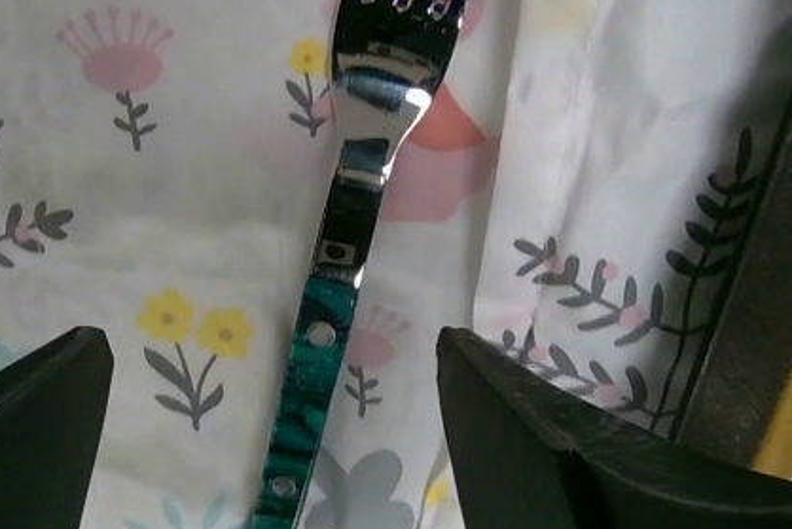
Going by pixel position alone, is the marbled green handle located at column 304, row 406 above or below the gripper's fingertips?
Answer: Below
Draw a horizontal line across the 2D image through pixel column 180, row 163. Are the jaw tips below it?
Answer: Yep
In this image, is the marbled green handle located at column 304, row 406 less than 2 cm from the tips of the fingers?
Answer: Nope
